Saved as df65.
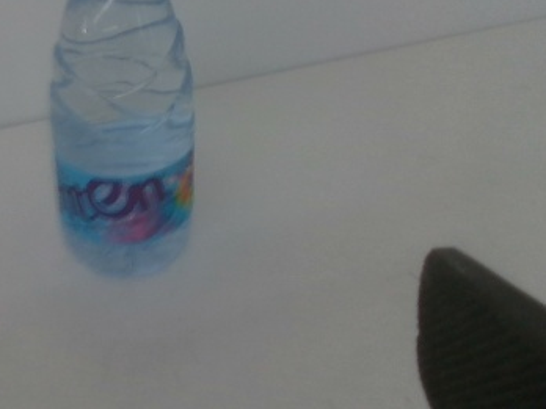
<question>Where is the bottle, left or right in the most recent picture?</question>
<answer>Left.</answer>
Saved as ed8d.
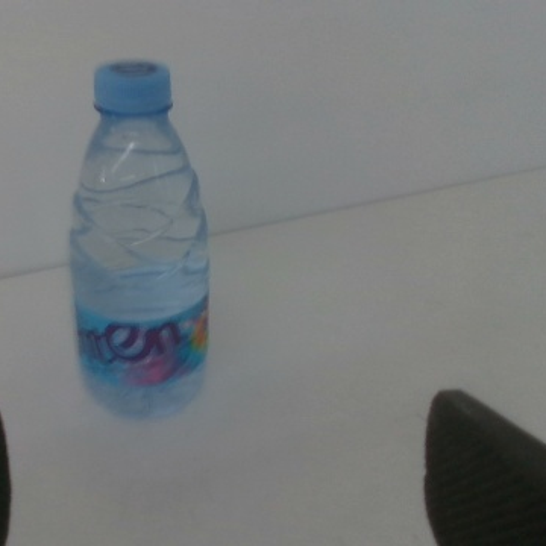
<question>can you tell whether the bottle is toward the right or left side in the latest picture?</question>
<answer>Left.</answer>
